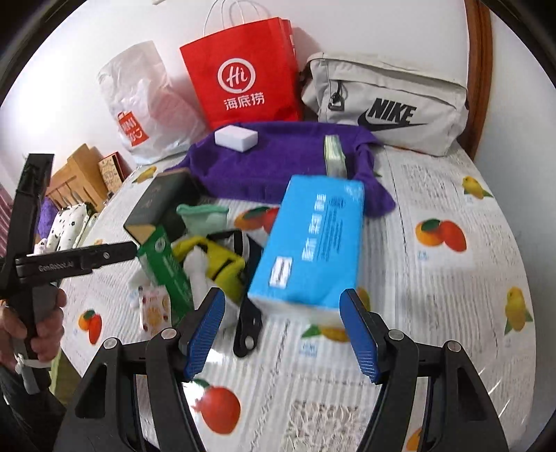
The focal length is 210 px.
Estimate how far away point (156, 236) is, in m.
0.23
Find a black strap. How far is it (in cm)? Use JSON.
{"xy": [248, 323], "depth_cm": 19.3}
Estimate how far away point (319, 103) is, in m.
0.38
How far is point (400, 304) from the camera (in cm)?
19.1
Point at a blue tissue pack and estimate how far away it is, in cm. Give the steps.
Position in the image: (309, 243)
Endpoints: (271, 229), (359, 261)
Apparent span = √((359 − 271)² + (261 − 229)²) = 94 px
Real span ≈ 8.6 cm
Depth = focal length × real span ÷ apparent span = 210 × 8.6 ÷ 94 = 19.2 cm
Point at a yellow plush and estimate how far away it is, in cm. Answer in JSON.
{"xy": [215, 261], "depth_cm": 23.6}
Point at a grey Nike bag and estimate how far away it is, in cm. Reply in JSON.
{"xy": [386, 101], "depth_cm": 30.1}
